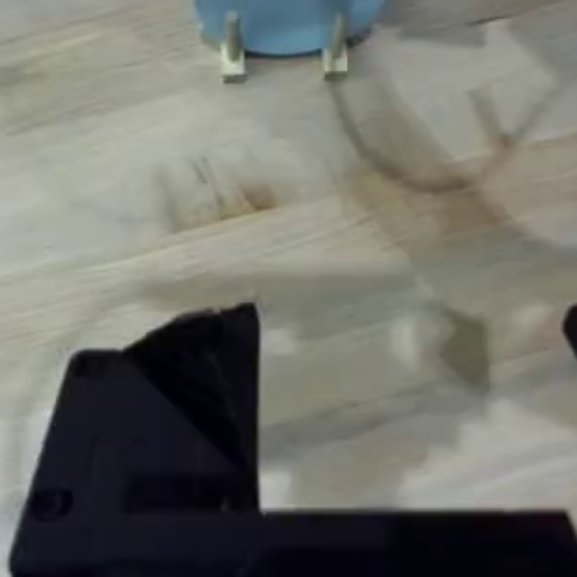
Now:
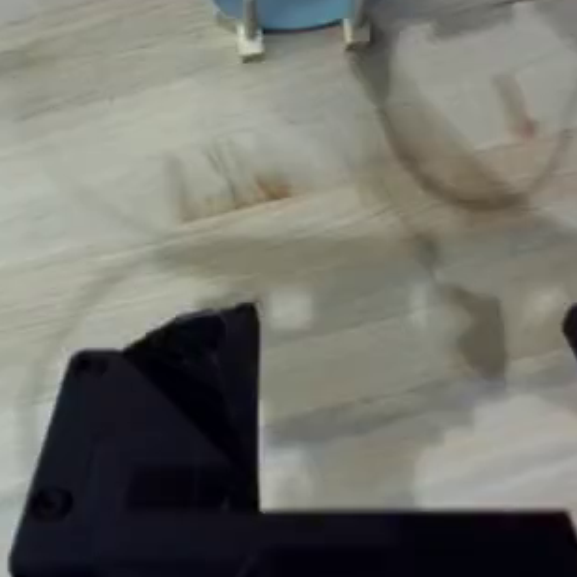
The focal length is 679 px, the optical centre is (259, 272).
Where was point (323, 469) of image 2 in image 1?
[313, 474]
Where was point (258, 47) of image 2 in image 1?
[240, 68]
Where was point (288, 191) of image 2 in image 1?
[273, 202]
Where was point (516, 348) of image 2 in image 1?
[496, 353]
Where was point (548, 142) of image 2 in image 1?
[521, 154]
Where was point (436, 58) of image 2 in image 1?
[414, 73]
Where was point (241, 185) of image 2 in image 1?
[228, 196]
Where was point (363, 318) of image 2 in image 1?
[348, 324]
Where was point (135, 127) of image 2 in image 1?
[124, 141]
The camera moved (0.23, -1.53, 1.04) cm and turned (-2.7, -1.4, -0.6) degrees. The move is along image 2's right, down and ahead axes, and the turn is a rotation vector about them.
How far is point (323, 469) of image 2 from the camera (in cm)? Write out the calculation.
Match in image 1: (313, 474)
Lens distortion: small
With the camera's turn undone = (313, 474) rotated by (2.7, 1.4, 0.6) degrees = (327, 441)
Shift in y = 441 − 469 = -28 px
Pixels from centre = 441 − 272 = 169 px
Depth = (focal length × move down − pixels from centre × move ahead) ÷ shift = (679 × (-1.53) − 169 × 1.04) ÷ (-28) = (-1038.87 − 175.76) ÷ (-28) = -1214.63 ÷ (-28) = 43.4 cm
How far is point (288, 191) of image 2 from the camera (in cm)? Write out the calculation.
Match in image 1: (273, 202)
Lens distortion: small
With the camera's turn undone = (273, 202) rotated by (2.7, 1.4, 0.6) degrees = (291, 170)
Shift in y = 170 − 191 = -21 px
Pixels from centre = 170 − 272 = -102 px
Depth = (focal length × move down − pixels from centre × move ahead) ÷ shift = (679 × (-1.53) − (-102) × 1.04) ÷ (-21) = (-1038.87 − (-106.08)) ÷ (-21) = -932.79 ÷ (-21) = 44.4 cm
